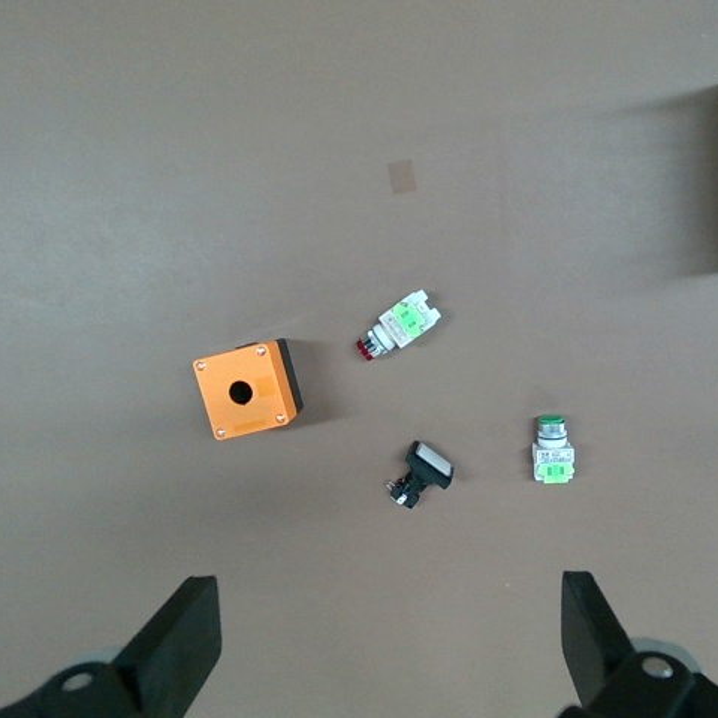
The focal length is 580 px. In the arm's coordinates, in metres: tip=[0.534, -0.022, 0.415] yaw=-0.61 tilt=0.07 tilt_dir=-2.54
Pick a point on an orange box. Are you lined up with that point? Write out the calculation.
Orange box: at (249, 382)
Going straight down, the gripper lands at: (431, 363)
Offset right in the picture ~ -0.163 m
Offset up in the picture ~ -0.004 m
Picture right, in the arm's axes = (cos(yaw), sin(yaw)) = (cos(-0.61), sin(-0.61)) = (0.820, -0.573)
Picture up, in the arm's axes = (-sin(yaw), cos(yaw)) = (0.573, 0.820)
Move = offset right * picture right + offset up * picture up = -0.163 * (0.820, -0.573) + (-0.004) * (0.573, 0.820) = (-0.136, 0.090) m
Goal = tip + move = (0.534, -0.022) + (-0.136, 0.090) = (0.398, 0.068) m
Length of the move = sqrt((-0.136)**2 + 0.090**2) = 0.163 m
Lined up (within 0.02 m)? 0.163 >= 0.02, so no
